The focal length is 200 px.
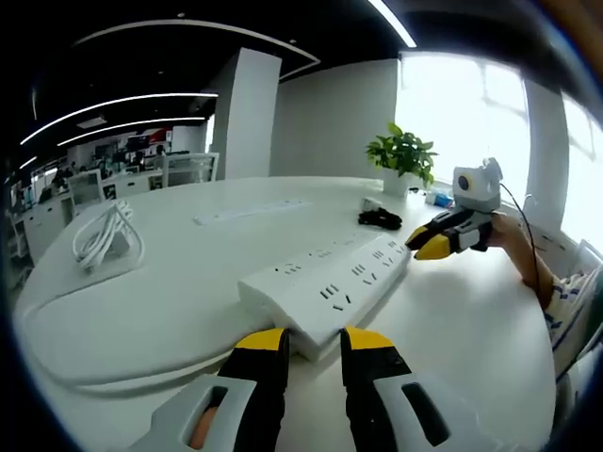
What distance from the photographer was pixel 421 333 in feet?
0.47

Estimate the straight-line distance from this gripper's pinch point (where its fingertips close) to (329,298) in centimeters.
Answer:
2.1

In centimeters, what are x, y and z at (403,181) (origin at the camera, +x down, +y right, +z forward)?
(-27.2, 43.9, 85.7)

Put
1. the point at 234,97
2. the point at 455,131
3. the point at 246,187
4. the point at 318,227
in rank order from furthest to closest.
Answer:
the point at 234,97 → the point at 455,131 → the point at 246,187 → the point at 318,227

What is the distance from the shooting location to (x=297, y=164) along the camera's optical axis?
313.3cm

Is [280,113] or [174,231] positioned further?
[280,113]

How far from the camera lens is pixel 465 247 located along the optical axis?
8.18 inches

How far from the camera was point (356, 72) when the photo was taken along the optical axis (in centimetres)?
205.0

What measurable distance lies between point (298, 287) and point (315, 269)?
0.03m

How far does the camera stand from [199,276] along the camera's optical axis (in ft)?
0.61

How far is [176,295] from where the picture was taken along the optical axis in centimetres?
15.4

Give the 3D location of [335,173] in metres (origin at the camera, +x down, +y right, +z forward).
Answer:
(-0.914, 0.347, 2.720)

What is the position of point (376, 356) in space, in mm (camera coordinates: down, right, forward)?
(52, 29, 75)

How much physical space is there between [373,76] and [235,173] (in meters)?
2.31

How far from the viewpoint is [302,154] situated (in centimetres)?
301.0

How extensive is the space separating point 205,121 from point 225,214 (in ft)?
18.11

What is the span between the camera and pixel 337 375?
4.26 inches

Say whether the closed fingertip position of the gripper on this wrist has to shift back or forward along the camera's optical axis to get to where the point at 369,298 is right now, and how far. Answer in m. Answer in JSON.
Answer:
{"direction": "forward", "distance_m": 0.032}

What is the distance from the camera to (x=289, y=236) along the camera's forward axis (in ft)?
1.03

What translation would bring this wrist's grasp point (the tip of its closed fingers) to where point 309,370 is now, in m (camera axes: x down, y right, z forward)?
(0.035, 0.001, -0.014)

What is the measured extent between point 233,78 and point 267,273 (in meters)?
2.99

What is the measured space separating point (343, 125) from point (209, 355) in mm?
2895

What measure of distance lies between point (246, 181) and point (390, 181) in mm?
679

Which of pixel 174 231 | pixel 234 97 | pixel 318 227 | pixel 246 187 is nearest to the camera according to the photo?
pixel 174 231

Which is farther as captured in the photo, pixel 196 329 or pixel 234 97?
pixel 234 97

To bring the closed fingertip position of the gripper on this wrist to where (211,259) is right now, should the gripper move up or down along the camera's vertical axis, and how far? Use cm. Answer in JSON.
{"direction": "up", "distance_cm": 2.5}

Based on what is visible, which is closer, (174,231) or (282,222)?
(174,231)
